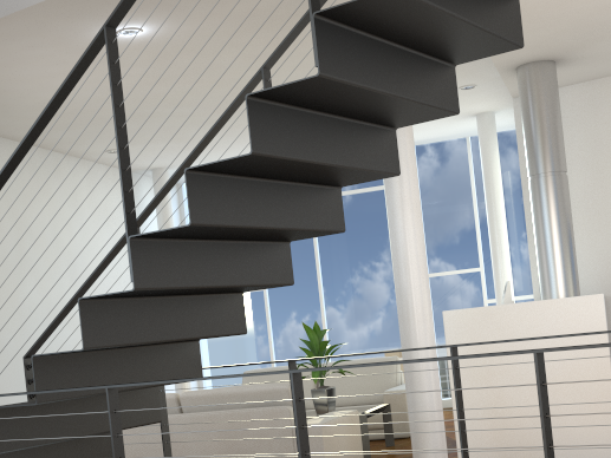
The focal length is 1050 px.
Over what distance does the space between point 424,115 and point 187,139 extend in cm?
481

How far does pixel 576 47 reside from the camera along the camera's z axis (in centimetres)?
594

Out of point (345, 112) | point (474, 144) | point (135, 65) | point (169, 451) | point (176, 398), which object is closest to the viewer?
point (345, 112)

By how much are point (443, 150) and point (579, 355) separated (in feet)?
16.1

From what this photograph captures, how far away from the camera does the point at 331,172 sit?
3.53m

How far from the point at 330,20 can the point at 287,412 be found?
9.01ft

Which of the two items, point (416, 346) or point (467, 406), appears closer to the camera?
point (416, 346)

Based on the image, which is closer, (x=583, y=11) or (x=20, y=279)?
(x=583, y=11)

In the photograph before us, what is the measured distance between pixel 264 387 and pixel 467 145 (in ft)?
15.8

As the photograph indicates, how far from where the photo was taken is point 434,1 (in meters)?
2.98

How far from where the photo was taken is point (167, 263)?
11.1 feet

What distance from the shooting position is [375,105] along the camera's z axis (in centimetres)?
336

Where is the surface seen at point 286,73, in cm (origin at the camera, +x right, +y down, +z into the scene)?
(-12, -94, 656)

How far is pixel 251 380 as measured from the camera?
8.21 meters

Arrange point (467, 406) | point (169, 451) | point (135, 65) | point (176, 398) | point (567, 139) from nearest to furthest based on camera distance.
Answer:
point (169, 451) → point (467, 406) → point (176, 398) → point (135, 65) → point (567, 139)

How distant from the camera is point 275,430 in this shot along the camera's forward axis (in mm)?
5282

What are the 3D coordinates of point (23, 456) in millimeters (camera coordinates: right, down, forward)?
(-1105, 886, 3983)

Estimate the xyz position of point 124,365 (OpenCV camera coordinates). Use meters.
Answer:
(-0.67, 0.51, 3.84)

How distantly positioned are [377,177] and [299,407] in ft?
3.84

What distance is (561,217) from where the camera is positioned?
605cm

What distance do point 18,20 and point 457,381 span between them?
107 inches

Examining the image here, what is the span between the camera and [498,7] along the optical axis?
3.40 metres

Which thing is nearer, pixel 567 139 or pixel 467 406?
pixel 467 406
